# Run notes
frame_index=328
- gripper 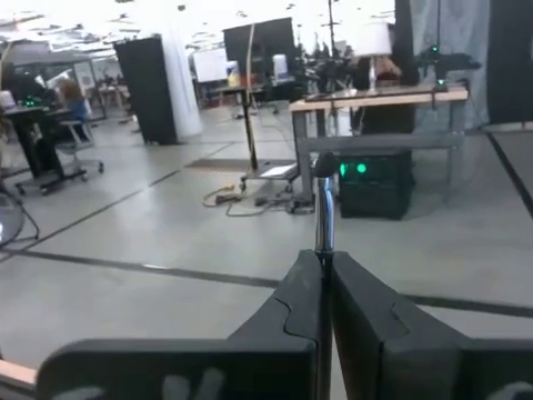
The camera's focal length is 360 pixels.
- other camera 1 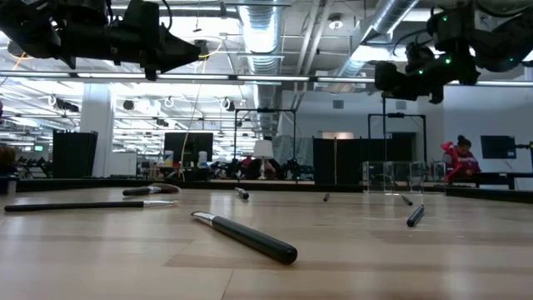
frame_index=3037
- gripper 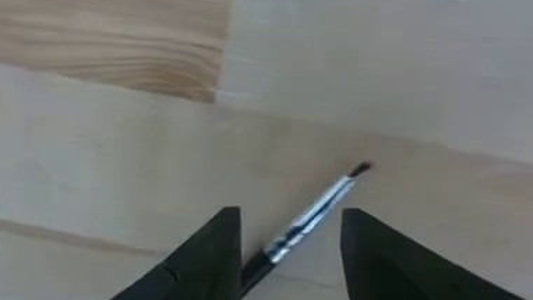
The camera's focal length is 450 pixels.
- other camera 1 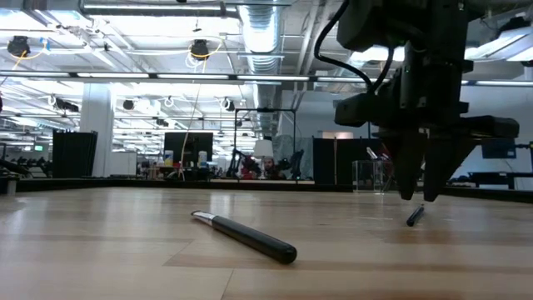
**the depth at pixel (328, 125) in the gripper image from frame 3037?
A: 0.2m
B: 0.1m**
B

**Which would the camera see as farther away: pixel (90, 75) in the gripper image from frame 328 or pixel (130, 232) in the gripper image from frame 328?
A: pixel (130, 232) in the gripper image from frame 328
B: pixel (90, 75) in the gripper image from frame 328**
B

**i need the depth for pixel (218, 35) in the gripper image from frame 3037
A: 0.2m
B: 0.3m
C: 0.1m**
C

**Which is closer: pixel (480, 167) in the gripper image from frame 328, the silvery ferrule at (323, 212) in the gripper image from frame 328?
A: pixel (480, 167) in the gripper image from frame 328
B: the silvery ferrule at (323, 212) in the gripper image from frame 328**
B

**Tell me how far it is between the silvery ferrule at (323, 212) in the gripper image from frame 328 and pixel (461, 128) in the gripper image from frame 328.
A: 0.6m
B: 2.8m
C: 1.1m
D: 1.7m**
B

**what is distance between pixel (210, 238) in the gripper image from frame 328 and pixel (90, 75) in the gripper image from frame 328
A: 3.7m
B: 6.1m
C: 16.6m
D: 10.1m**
A

